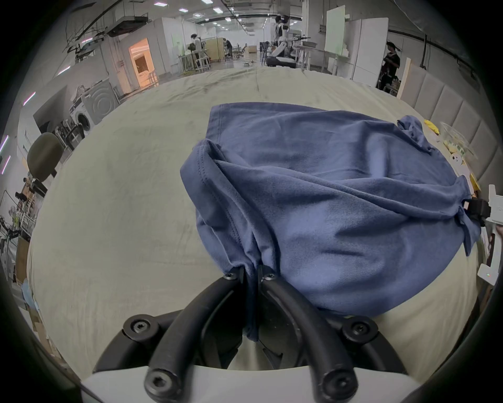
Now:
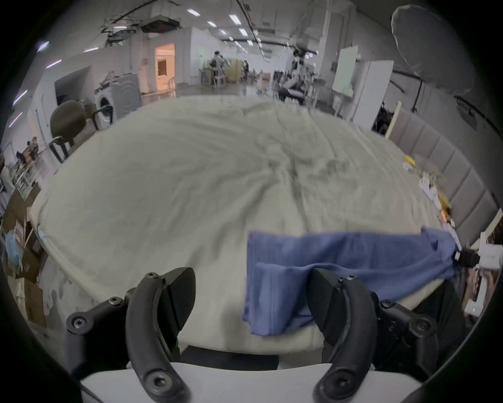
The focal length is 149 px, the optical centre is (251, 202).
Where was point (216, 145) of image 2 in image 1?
[134, 165]
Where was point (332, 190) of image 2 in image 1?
hidden
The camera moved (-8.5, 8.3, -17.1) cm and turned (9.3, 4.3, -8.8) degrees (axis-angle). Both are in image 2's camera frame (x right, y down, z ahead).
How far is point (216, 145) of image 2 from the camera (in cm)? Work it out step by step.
Match in image 1: (134, 165)
Lens distortion: too large to triangulate
Estimated depth ~ 33.2 cm
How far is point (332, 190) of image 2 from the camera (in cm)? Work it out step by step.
Match in image 1: hidden, so can't triangulate
Estimated depth ~ 27.4 cm
